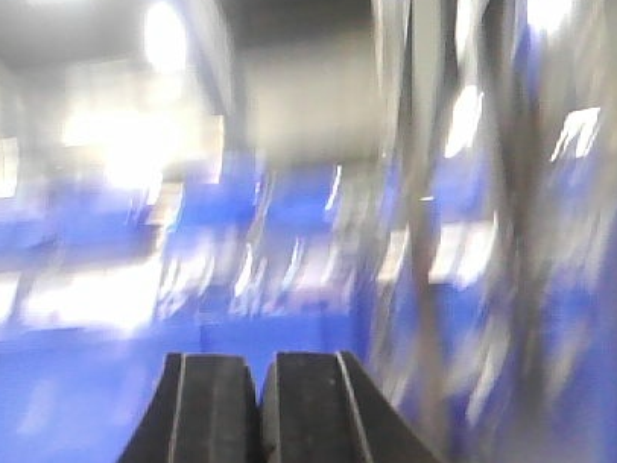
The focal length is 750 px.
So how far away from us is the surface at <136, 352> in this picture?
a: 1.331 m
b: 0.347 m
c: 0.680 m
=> c
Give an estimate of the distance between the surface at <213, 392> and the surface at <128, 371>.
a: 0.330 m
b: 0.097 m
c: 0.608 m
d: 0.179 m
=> c
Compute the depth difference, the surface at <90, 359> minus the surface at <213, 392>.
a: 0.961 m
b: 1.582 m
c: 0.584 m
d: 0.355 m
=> c
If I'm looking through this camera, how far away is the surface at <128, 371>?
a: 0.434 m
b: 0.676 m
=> b
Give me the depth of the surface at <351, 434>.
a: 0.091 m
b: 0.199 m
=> a
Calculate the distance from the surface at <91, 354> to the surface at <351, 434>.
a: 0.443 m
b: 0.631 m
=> b
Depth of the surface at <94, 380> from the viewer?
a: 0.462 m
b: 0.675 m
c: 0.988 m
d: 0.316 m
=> b
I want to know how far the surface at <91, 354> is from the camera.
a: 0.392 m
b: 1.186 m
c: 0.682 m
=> c
